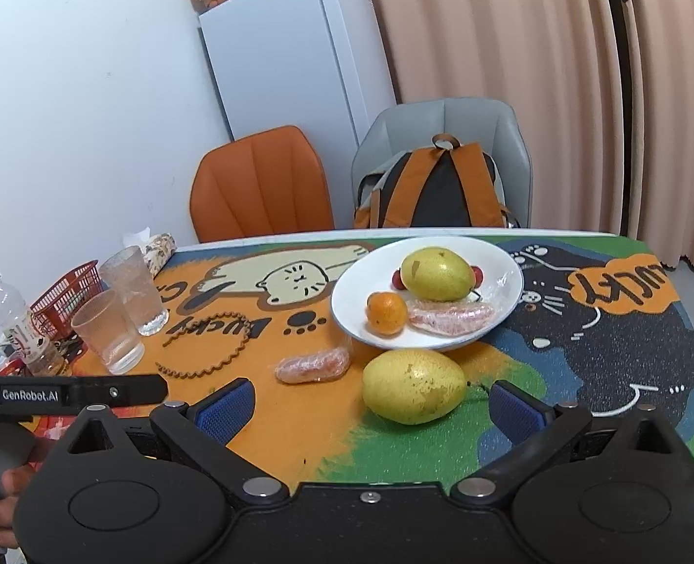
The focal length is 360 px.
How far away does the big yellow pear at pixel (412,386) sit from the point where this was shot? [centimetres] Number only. 25.3
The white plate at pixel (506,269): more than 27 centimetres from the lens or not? yes
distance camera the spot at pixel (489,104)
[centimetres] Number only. 76.9
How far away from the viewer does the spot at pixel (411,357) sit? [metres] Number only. 0.267
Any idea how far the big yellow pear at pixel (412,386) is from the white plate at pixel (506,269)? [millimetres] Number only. 191
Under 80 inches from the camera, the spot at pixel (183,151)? yes
